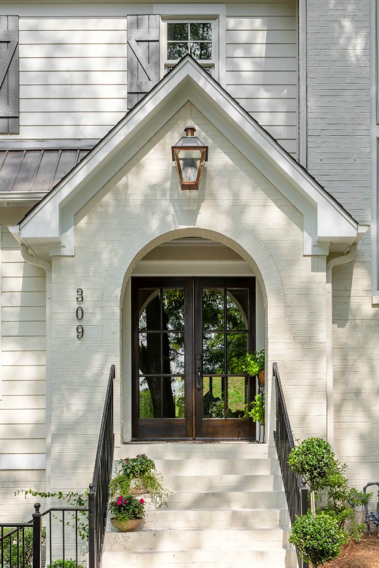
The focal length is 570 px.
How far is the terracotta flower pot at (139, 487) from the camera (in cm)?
556.6
